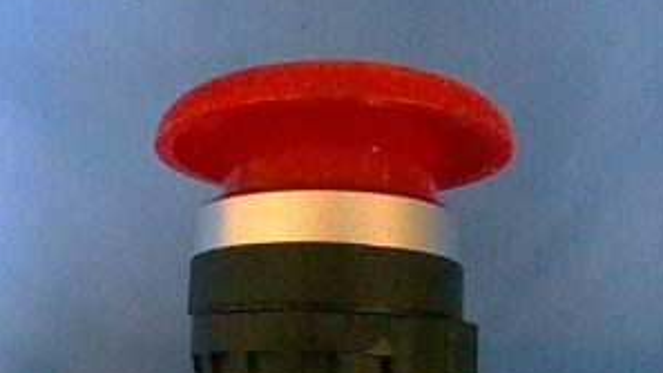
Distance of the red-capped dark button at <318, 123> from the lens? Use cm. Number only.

8.4

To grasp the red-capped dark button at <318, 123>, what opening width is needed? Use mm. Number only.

12

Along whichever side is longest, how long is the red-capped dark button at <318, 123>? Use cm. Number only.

3.4

